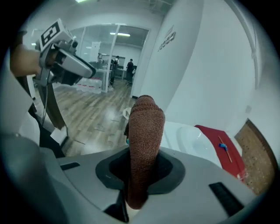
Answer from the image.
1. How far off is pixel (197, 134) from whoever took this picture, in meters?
0.192 m from the camera.
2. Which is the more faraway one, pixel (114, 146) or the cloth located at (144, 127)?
Pixel (114, 146), by depth.
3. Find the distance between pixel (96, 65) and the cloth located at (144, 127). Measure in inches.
I get 106.8 in.
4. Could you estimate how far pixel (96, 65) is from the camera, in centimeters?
The camera is 167.0 cm from pixel (96, 65).
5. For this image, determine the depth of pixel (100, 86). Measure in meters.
I'd say 1.882 m.
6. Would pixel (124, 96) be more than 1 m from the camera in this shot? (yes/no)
Yes.
